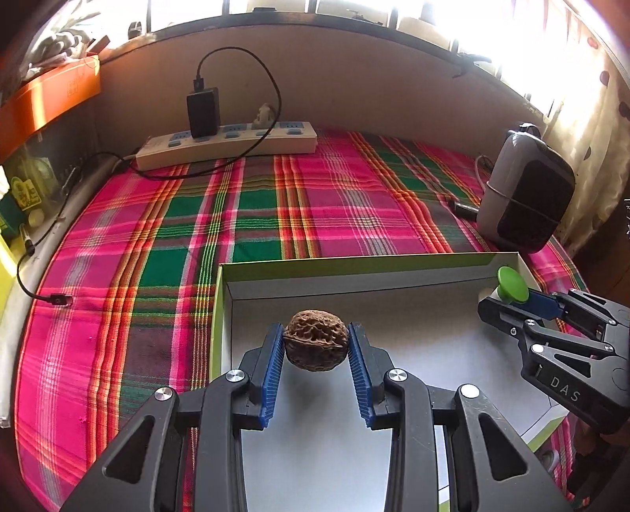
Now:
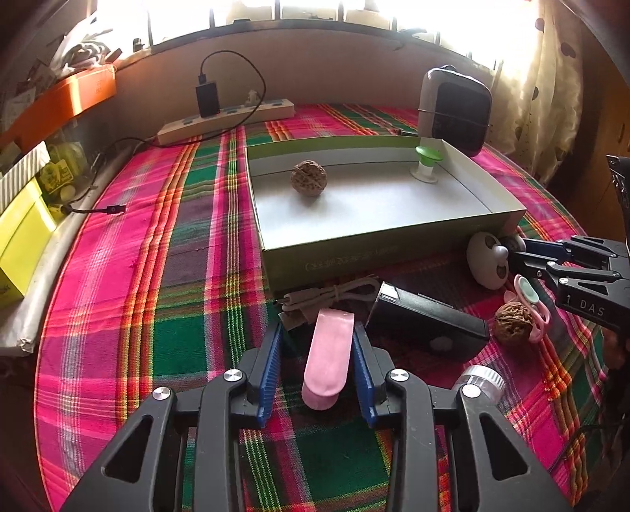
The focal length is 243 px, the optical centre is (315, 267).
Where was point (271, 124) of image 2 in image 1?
[282, 163]
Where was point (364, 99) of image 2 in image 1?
[405, 133]
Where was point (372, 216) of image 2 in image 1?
hidden
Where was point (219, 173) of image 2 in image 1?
[186, 271]
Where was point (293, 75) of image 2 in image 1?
[322, 89]
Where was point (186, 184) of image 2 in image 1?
[141, 278]
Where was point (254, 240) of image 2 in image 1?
hidden
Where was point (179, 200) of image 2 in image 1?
[129, 315]
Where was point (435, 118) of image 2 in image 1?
[508, 206]
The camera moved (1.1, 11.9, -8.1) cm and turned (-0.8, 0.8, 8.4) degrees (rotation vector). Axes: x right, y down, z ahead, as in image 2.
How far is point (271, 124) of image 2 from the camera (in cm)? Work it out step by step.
Same point in image 1: (282, 163)
Lens distortion: too large to triangulate
Depth ≈ 35.8 cm
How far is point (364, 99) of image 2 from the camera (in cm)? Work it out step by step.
Same point in image 1: (405, 133)
Lens distortion: too large to triangulate
Depth ≈ 48.6 cm
